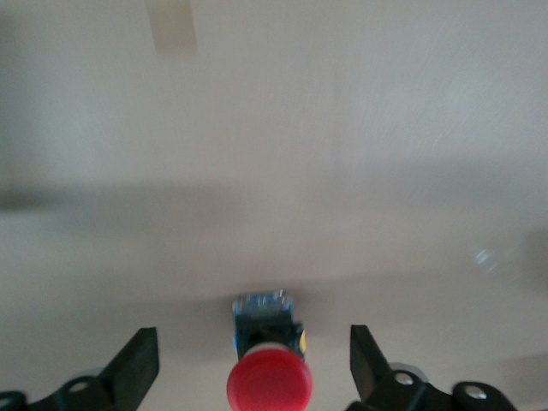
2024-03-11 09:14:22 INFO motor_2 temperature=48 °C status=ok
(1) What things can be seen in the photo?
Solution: A round red-topped object, a small blue and black item, two black gripper fingers and a beige patch on a pale surface.
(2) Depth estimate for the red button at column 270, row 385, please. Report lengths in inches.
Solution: 5.7 inches.
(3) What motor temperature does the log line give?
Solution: 48 °C
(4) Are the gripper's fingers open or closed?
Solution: Open.
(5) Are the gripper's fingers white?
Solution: No, they're black.
